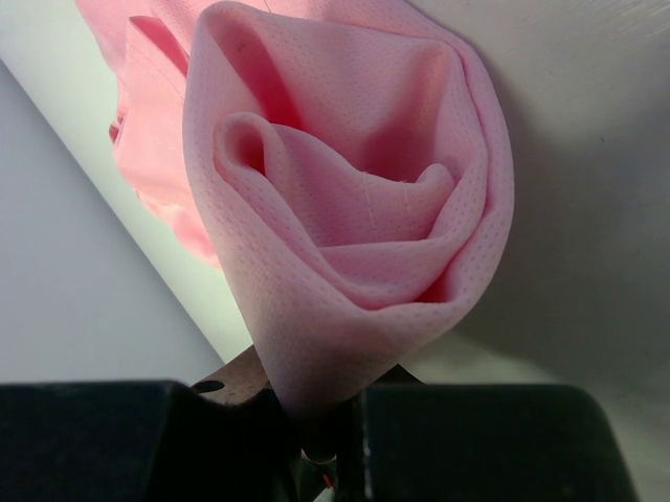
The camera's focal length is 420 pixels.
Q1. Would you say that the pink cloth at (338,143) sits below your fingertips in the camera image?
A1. No.

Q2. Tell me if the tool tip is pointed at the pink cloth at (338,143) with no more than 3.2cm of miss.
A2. No.

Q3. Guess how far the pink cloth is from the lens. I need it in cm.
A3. 10.3cm.

